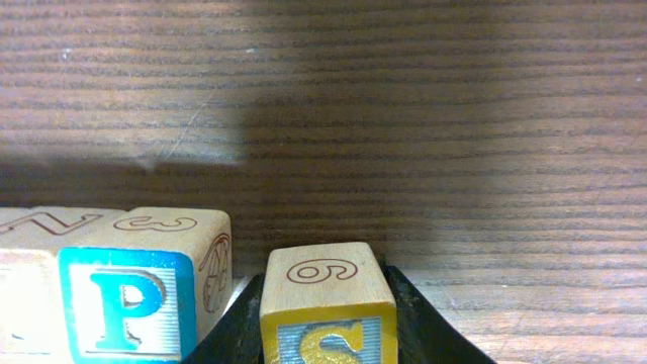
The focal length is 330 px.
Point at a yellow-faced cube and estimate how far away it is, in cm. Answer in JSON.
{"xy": [327, 302], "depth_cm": 7.2}
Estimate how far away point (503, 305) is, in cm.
10.5
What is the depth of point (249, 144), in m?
0.10
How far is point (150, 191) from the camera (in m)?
0.10
